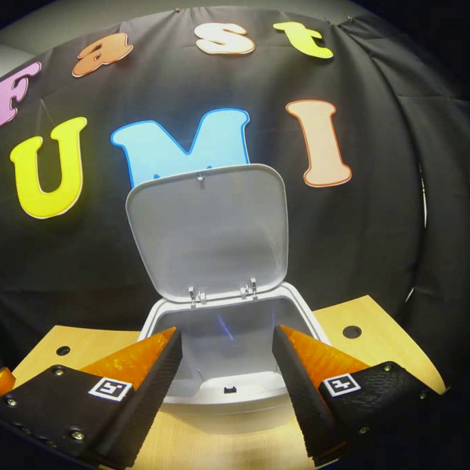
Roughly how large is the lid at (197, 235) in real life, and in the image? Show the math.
Physical size: about 19.9 cm
Endpoints: (136, 243), (287, 224)
Size in the image = sqrt((287 - 136)^2 + (243 - 224)^2) = 152 px
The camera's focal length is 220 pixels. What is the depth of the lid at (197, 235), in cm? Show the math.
Depth = focal length * physical size / size in the image = 220 * 19.9 / 152 = 28.8 cm
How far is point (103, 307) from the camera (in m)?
0.549
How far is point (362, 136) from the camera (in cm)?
50.4
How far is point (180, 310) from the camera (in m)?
0.293
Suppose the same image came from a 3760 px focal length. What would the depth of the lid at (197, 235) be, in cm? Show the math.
Depth = focal length * physical size / size in the image = 3760 * 19.9 / 152 = 492.3 cm
